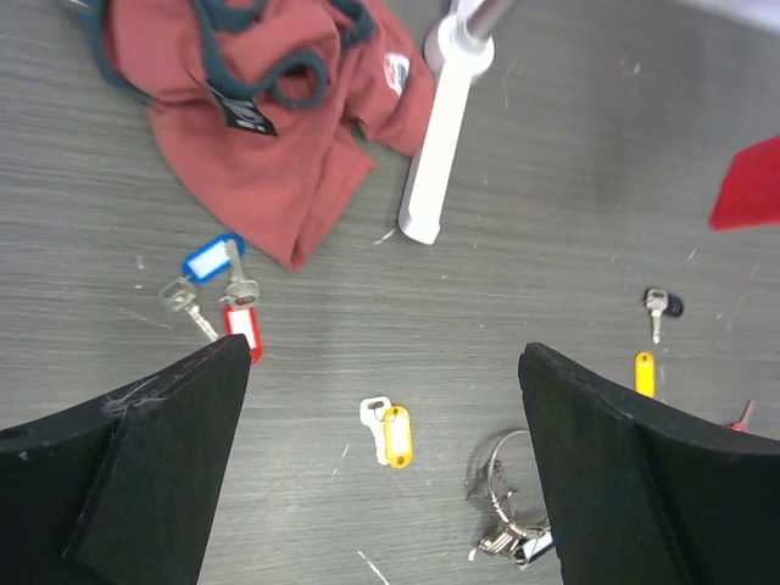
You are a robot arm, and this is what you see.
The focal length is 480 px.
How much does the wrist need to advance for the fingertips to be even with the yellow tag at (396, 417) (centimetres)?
The yellow tag at (396, 417) is 8.3 centimetres ahead.

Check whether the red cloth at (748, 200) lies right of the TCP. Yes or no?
yes

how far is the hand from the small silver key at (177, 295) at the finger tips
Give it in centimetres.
Estimated at 24.5 centimetres.

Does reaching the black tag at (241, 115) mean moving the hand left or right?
Left!

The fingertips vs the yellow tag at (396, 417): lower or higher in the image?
The fingertips are higher in the image.

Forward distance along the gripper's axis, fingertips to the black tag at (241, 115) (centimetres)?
Roughly 19.3 centimetres ahead of the tips.

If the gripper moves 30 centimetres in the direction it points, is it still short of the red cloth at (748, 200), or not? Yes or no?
no

